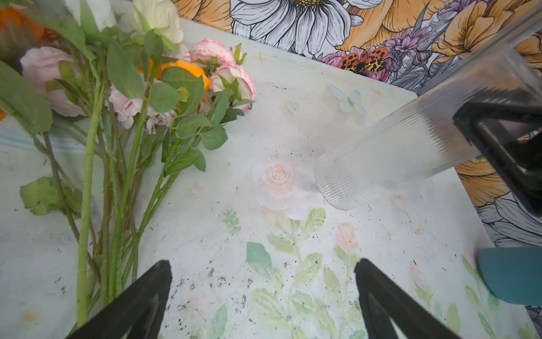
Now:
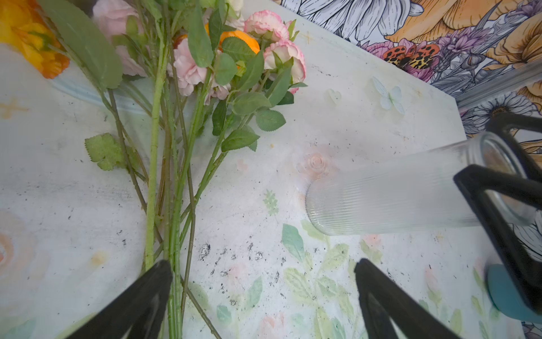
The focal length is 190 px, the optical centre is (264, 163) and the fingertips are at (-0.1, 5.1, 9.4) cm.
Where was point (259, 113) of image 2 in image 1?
[204, 134]
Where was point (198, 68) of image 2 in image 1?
[132, 100]
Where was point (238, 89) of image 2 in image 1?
[181, 114]
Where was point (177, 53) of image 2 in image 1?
[111, 89]
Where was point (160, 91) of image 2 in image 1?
[95, 127]
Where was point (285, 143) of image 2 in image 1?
[243, 159]
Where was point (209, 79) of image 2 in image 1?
[146, 108]
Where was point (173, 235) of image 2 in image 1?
[112, 273]
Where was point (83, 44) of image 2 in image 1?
[12, 94]
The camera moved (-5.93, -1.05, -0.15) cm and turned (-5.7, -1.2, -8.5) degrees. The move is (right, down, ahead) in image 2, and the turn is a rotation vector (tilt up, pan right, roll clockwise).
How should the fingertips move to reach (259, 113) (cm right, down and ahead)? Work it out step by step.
Same point in image 1: (204, 134)
Lens distortion: small
With the camera's turn undone = (204, 134) rotated by (5.7, 1.2, 8.5) degrees = (213, 106)
Shift in x = 213 - 259 = -46 px
Pixels from centre = 213 - 264 = -51 px
Depth = (focal length * move right - pixels from centre * move ahead) / shift = (190 * (-5.93) - (-51) * (-0.15)) / (-46) = (-1126.7 - 7.65) / (-46) = -1134.35 / (-46) = 24.7 cm
Right of the camera ≈ -0.7 cm
Down from the camera ≈ -6.1 cm
From the fingertips = (right, down, depth) - fingertips = (-0.7, -6.1, 24.7) - (-0.1, 5.1, 9.4) = (-0.6, -11.2, 15.3) cm
Between the fingers? no
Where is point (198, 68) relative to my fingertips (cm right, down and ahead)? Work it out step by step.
Same point in image 1: (132, 100)
Lens distortion: small
With the camera's turn undone = (132, 100) rotated by (5.7, 1.2, 8.5) degrees = (145, 60)
Shift in x = 145 - 198 = -53 px
Pixels from centre = 145 - 264 = -119 px
Depth = (focal length * move right - pixels from centre * move ahead) / shift = (190 * (-5.93) - (-119) * (-0.15)) / (-53) = (-1126.7 - 17.85) / (-53) = -1144.55 / (-53) = 21.6 cm
Right of the camera ≈ -7.5 cm
Down from the camera ≈ -10.0 cm
From the fingertips = (right, down, depth) - fingertips = (-7.5, -10.0, 21.6) - (-0.1, 5.1, 9.4) = (-7.4, -15.1, 12.2) cm
Between the fingers? no
